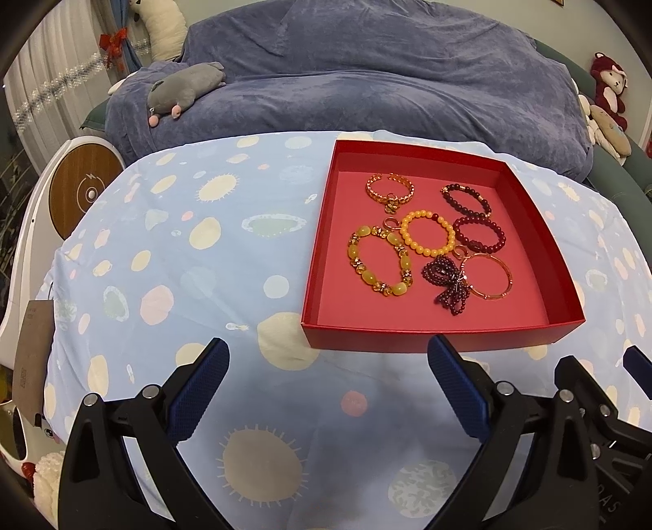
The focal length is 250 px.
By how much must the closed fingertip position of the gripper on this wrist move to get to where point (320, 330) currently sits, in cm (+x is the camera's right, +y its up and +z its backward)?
(-0.3, -0.6, -2.0)

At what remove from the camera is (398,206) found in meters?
0.275

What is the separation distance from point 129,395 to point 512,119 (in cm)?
120.8

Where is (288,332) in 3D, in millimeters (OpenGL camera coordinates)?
(-31, -54, -195)

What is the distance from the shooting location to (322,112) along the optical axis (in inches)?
28.01

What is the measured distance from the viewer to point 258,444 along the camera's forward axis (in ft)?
0.466

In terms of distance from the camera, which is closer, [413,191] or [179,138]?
[413,191]

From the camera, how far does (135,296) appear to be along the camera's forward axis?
221 millimetres

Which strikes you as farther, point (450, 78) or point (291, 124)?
point (450, 78)

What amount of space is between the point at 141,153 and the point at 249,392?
3.741 ft

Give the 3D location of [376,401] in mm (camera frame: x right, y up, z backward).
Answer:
(36, -98, -159)

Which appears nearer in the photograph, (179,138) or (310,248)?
(310,248)

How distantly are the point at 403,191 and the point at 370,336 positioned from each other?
205 millimetres

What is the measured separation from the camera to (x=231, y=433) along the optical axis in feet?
0.480

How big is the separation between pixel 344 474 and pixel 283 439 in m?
0.051

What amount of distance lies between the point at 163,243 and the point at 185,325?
128 millimetres

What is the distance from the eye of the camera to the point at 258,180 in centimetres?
32.4

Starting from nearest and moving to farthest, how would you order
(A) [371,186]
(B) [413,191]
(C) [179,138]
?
(B) [413,191] < (A) [371,186] < (C) [179,138]

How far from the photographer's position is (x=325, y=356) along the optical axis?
18.2 cm

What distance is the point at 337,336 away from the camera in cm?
15.5

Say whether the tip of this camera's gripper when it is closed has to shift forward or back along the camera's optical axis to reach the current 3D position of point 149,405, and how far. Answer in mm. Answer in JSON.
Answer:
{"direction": "back", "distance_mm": 79}

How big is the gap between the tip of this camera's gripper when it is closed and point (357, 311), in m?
0.076

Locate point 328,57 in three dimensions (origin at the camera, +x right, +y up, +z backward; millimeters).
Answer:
(7, 950, -860)

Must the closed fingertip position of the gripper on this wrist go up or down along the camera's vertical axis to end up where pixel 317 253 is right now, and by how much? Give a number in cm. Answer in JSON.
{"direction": "up", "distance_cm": 4.3}

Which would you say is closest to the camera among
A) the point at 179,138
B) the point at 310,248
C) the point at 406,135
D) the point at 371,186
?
the point at 310,248

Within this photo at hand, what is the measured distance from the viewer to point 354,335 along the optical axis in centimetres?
15.0

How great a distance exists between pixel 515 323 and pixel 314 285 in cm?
18.9
